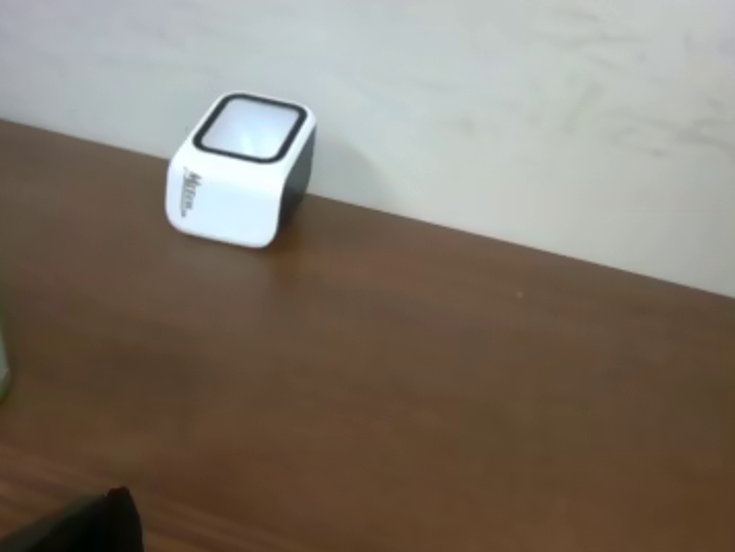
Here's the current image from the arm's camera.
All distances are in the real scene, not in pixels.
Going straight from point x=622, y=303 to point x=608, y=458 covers 20.8 cm.
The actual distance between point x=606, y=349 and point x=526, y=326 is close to 6.2 cm.
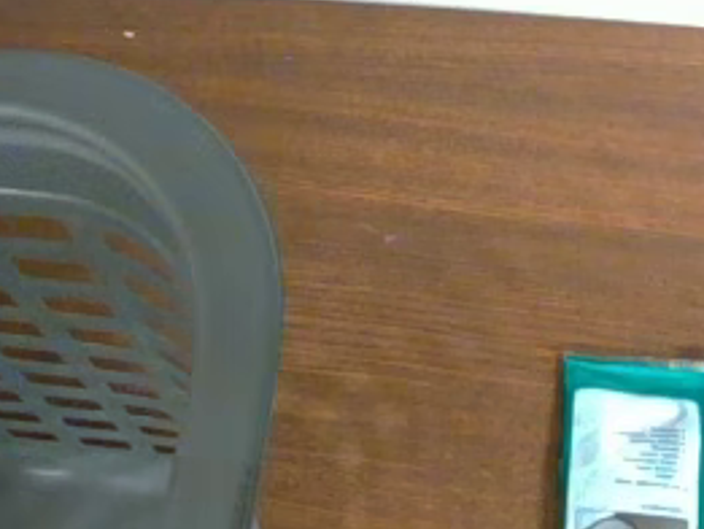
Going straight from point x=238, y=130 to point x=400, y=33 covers 12.2 cm.
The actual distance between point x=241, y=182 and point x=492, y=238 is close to 33.0 cm.
